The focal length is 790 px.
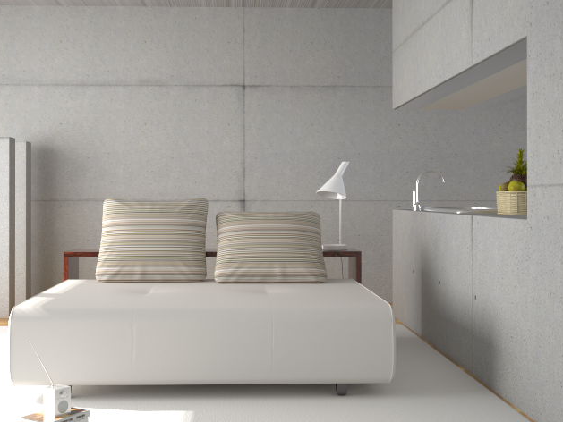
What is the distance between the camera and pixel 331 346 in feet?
14.5

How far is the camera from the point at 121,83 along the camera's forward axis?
27.1 feet

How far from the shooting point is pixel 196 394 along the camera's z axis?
4.53m

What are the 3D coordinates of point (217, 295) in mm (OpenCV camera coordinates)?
(-400, 523, 4901)

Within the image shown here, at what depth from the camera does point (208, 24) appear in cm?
831

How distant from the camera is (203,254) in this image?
5.76 m

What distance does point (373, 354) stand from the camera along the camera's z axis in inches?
175

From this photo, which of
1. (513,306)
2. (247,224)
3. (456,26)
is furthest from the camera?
(247,224)

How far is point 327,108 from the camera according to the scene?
331 inches

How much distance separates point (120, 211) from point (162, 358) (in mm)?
1770

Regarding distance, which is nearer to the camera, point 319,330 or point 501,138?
point 319,330

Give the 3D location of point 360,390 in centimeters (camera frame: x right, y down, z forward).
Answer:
(46, 105, 465)

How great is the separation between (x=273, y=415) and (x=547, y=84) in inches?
84.6

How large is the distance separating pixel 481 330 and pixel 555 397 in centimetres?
111

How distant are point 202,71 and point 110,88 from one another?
3.24ft

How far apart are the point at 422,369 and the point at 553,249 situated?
1708mm

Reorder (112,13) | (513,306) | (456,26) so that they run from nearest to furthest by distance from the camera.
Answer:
(513,306) < (456,26) < (112,13)

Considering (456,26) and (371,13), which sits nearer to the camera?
(456,26)

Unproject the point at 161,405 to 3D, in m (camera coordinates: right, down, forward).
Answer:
(-0.65, 1.05, 4.29)

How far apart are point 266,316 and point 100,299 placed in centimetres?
104

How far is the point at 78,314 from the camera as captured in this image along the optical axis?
4.35 m

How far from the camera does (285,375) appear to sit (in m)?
4.41

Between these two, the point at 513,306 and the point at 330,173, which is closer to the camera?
the point at 513,306
